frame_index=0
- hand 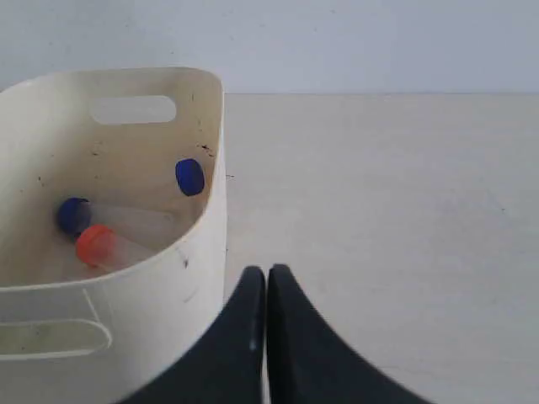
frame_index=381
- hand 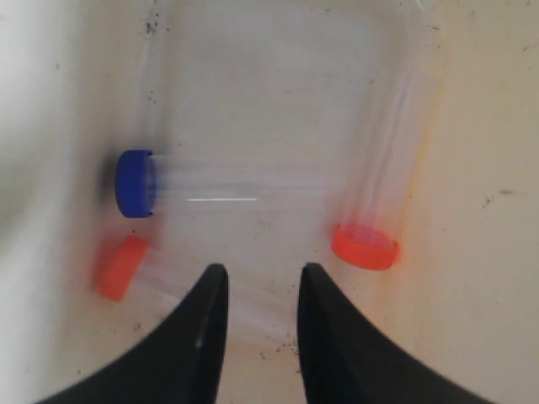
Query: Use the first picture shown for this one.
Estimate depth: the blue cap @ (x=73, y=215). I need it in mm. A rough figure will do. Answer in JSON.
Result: {"answer_mm": 390}
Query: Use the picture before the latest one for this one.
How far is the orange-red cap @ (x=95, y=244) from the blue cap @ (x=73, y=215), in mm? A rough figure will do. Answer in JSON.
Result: {"answer_mm": 51}
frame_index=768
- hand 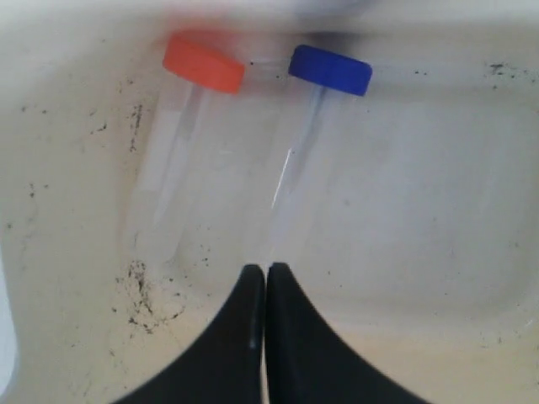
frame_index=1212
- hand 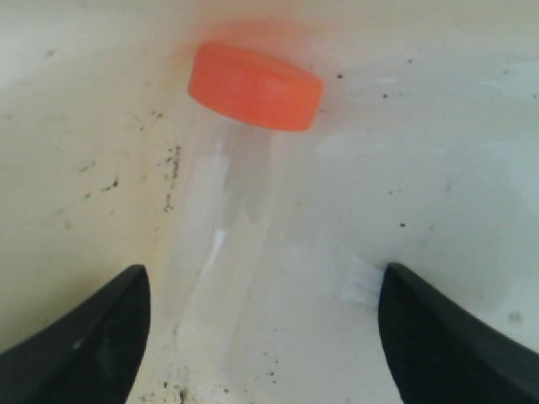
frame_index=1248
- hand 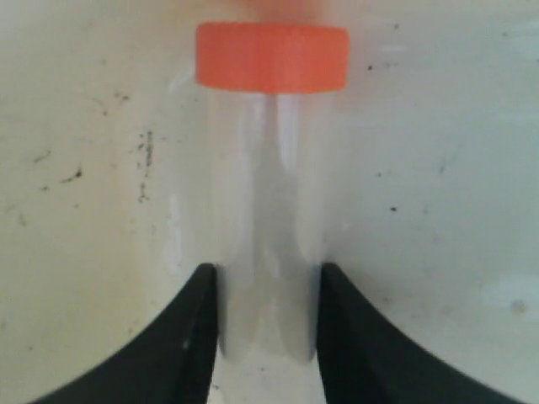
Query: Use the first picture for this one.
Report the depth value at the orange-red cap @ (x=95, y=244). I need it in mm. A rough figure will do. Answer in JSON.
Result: {"answer_mm": 360}
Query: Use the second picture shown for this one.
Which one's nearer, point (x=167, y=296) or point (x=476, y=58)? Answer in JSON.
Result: {"answer": "point (x=476, y=58)"}
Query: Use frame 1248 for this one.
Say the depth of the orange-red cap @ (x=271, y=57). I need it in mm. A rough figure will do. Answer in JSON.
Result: {"answer_mm": 79}
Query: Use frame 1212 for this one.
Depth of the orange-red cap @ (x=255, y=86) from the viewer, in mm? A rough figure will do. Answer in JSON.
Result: {"answer_mm": 97}
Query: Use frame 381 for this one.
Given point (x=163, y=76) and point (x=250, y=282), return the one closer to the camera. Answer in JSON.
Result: {"answer": "point (x=163, y=76)"}
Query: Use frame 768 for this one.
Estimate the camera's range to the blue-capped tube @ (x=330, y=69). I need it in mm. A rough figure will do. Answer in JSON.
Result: {"answer_mm": 164}
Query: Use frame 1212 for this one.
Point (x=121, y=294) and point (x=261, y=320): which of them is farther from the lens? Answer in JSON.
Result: {"answer": "point (x=261, y=320)"}
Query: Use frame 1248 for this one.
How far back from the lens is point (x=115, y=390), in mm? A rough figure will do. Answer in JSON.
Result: {"answer_mm": 61}
